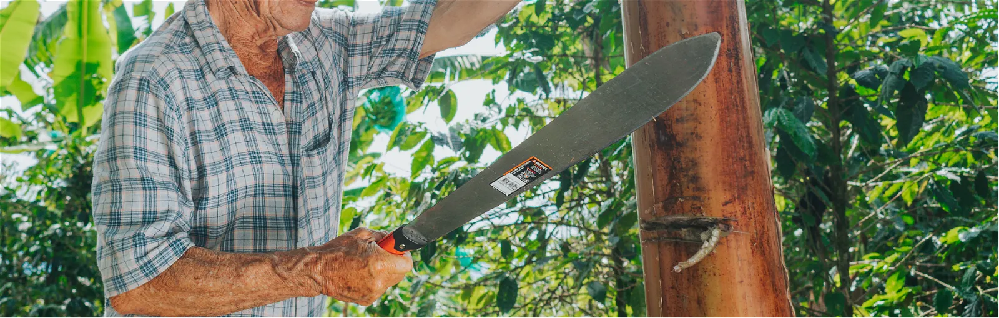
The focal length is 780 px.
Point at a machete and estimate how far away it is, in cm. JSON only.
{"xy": [567, 138], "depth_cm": 89.5}
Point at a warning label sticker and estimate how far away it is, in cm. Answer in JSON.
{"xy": [521, 175], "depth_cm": 92.6}
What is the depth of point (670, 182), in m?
0.917
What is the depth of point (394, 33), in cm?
125.4
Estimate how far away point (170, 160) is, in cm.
102.7
